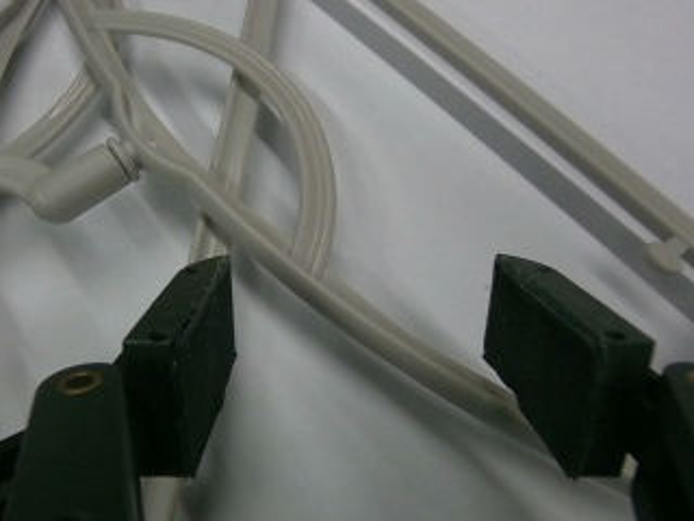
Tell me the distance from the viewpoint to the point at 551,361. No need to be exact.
Close to 8 cm.

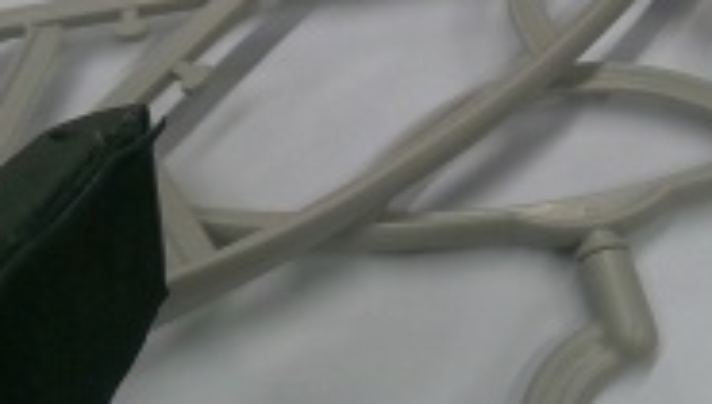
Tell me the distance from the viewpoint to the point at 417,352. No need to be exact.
Close to 20 cm.

